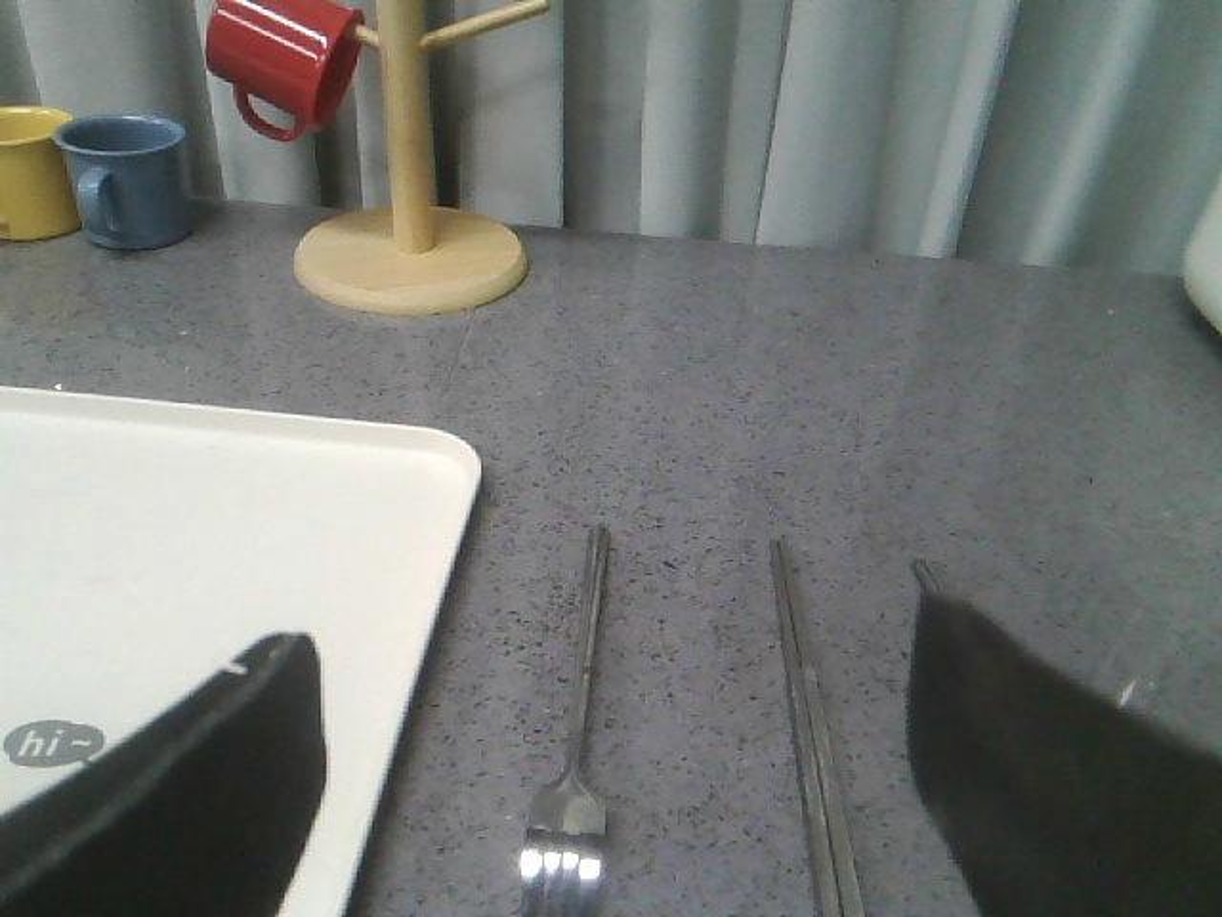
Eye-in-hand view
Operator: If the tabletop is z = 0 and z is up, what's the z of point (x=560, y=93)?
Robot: 9.5 centimetres
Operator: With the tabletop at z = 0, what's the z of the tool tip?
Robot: 18.0 centimetres
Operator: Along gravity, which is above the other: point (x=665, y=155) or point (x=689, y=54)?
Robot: point (x=689, y=54)
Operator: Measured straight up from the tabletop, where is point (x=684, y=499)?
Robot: 0.0 centimetres
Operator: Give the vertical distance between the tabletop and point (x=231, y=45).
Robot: 13.8 centimetres
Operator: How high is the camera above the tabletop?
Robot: 27.3 centimetres
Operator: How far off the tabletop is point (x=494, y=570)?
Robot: 0.0 centimetres
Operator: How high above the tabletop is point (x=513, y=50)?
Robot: 12.2 centimetres
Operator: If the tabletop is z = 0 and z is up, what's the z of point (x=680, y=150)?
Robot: 6.1 centimetres
